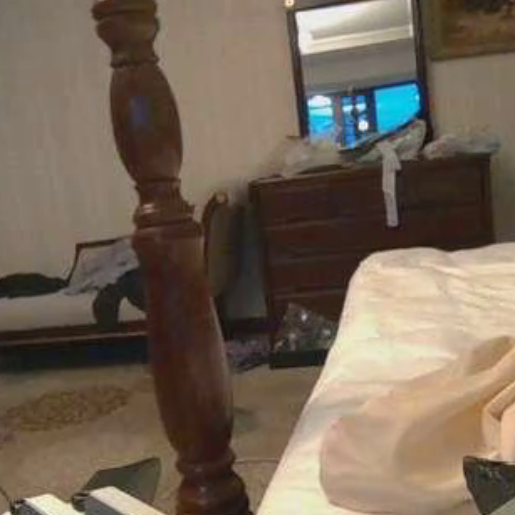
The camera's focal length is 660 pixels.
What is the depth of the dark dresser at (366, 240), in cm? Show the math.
Actual size ≈ 115.3 cm
Opposite edges: (262, 256), (492, 222)
Size in pixels = sqrt((492 - 262)^2 + (256 - 222)^2) = 232 px
Depth = focal length * actual size / size in pixels = 660 * 115.3 / 232 = 328.0 cm
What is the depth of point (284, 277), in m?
3.427
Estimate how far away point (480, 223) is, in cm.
320.9
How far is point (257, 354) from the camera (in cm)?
337.6
